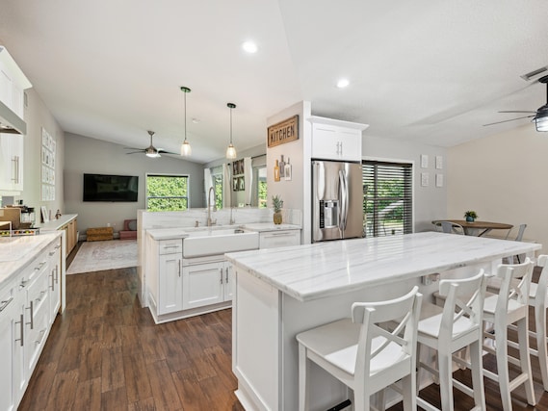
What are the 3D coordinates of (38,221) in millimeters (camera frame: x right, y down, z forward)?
(-3725, 259, 4233)

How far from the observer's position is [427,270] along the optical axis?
142 centimetres

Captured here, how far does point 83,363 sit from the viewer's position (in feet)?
6.81

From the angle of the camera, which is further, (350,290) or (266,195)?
(266,195)

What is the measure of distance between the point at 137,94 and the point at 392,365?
14.5 feet

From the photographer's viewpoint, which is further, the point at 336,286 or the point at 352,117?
the point at 352,117

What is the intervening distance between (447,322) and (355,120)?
3.76m

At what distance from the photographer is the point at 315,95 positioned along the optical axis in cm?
350

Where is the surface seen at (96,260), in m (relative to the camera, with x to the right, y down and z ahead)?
(-3.54, 1.10, 5.37)

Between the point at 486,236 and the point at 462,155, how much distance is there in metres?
1.78

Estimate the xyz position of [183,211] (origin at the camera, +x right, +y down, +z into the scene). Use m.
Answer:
(-1.19, 0.08, 3.54)

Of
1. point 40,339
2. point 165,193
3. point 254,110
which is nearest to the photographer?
point 40,339

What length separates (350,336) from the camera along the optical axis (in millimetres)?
1309

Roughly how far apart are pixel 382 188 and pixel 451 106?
5.82 feet

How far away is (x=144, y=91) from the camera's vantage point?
381 cm

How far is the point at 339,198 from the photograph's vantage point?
12.4 ft

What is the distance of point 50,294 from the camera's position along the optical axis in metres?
2.38

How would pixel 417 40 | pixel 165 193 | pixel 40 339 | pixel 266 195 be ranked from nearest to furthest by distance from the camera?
pixel 40 339 < pixel 417 40 < pixel 266 195 < pixel 165 193

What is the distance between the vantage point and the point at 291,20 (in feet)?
7.45

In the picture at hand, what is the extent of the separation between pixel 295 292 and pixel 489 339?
7.05 feet

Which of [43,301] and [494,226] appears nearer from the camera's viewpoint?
[43,301]

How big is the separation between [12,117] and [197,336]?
2.16 meters

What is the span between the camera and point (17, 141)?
243cm
